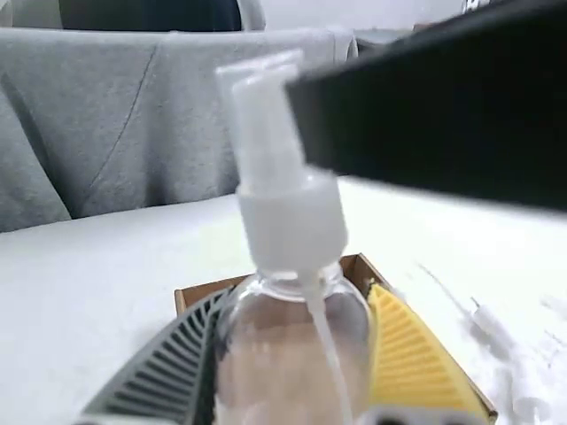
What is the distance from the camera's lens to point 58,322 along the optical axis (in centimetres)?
33.9

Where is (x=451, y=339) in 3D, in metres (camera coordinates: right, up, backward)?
(0.133, -0.100, -0.320)

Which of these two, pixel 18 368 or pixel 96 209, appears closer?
pixel 18 368

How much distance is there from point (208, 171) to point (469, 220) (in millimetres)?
319

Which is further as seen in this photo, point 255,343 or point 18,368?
point 18,368

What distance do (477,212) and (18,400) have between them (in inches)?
19.28

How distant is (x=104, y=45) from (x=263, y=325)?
395 millimetres

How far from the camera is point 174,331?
0.10 meters

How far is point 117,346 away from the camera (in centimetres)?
31.7

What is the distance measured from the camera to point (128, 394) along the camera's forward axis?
0.08 meters

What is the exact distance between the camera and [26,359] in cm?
30.7

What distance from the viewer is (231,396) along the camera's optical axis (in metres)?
0.10

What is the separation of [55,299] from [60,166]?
0.16 meters

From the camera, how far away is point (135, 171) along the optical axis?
1.546 feet

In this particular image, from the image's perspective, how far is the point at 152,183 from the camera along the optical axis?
1.614ft

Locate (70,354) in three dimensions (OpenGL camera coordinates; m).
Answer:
(-0.166, -0.109, -0.311)

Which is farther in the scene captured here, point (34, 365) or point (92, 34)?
point (92, 34)
